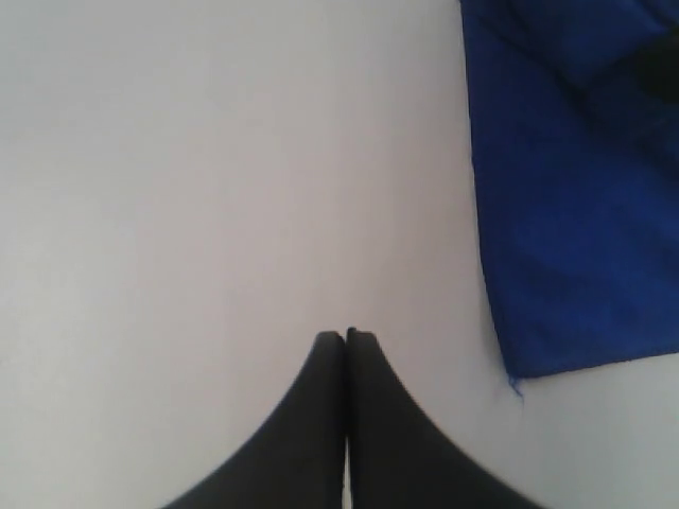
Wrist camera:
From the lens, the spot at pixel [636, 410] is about 28.0 centimetres away.
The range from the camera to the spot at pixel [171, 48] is 26.3 centimetres.
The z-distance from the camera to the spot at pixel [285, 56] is 27.5 centimetres.
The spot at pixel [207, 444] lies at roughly 23.7 centimetres from the camera.
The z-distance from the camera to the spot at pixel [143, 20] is 26.2 centimetres.
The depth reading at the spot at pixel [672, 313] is 28.0 centimetres.
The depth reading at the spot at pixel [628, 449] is 27.5 centimetres.
